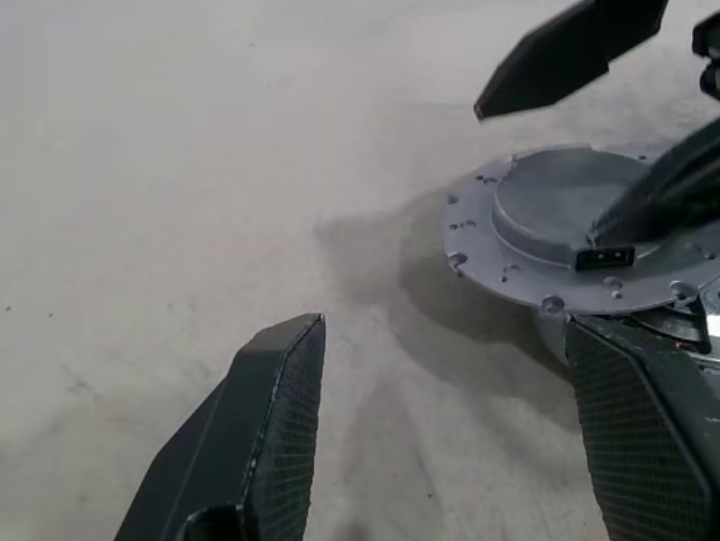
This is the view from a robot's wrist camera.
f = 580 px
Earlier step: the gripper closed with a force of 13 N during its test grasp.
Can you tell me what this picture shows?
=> It shows two dark gripper fingers in the foreground, with a round grey metallic part and other dark pointed pieces on the right, over a pale surface.
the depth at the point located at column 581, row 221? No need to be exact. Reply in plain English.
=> Looking through the camera, the point located at column 581, row 221 is about 16 cm away.
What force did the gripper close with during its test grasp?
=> 13 N
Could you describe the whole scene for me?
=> Two black fingers with textured inner faces reach in from the bottom of the view. On the right is a grey disc-shaped part with a raised round centre and small holes around its rim, with dark pointed pieces above and over it. The rest is a mostly empty pale surface with soft shadows falling across it.
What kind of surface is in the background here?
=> It is a plain, pale surface with a few small dark specks and faint smudges.
